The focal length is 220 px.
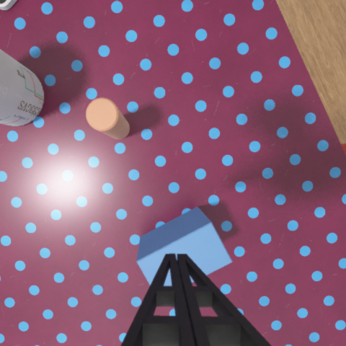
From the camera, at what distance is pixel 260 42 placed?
9.80 inches

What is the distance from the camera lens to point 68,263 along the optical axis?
0.806 feet

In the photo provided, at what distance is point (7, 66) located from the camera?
167 millimetres

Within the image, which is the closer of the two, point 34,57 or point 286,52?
point 34,57

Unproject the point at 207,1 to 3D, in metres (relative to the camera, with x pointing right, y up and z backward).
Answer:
(0.037, 0.185, -0.240)

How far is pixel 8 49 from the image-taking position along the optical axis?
22.2 cm

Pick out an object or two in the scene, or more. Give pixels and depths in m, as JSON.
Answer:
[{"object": "block", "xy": [182, 239], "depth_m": 0.193}, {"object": "cylinder", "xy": [106, 118], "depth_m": 0.160}]

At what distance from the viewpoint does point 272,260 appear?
26.9 cm

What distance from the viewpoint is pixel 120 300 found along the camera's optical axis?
25.5cm

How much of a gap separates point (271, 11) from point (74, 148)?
0.862 ft

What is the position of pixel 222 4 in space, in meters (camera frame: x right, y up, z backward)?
(0.052, 0.183, -0.242)

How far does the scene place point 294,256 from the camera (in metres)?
0.271

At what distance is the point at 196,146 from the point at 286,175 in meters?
0.107

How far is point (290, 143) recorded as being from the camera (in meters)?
0.260

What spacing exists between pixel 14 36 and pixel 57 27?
1.94 inches
